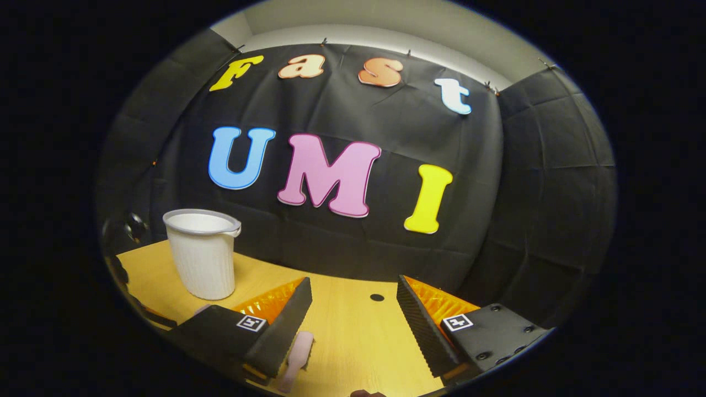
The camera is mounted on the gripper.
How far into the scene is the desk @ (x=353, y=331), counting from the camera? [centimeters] roughly 35.0 centimeters
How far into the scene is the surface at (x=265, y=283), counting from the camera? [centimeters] roughly 49.7 centimeters
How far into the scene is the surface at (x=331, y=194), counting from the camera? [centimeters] roughly 63.7 centimeters
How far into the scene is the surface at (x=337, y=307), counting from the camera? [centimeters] roughly 45.7 centimeters
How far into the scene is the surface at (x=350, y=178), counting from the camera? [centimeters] roughly 62.9 centimeters
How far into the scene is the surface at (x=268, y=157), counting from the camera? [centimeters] roughly 61.8 centimeters
